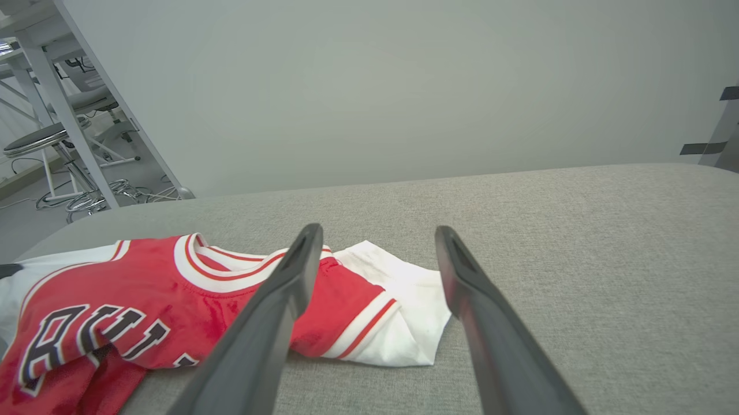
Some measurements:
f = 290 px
Q1. How far is the spot at pixel x=465, y=16 from me, looking through this camera?
A1. about 42.3 cm

Q2. How far is the spot at pixel x=105, y=102 from me, looking through this camera?
A2. about 201.4 cm

Q3. How far is the spot at pixel x=110, y=297 from me, looking through this camera?
A3. about 18.9 cm

Q4. How far is the spot at pixel x=607, y=381 from me, looking through this camera?
A4. about 15.6 cm

Q5. How far is the spot at pixel x=269, y=238 from me, looking through this camera?
A5. about 32.3 cm

Q6. How far is the spot at pixel x=666, y=324 from me, looking through this camera?
A6. about 17.4 cm

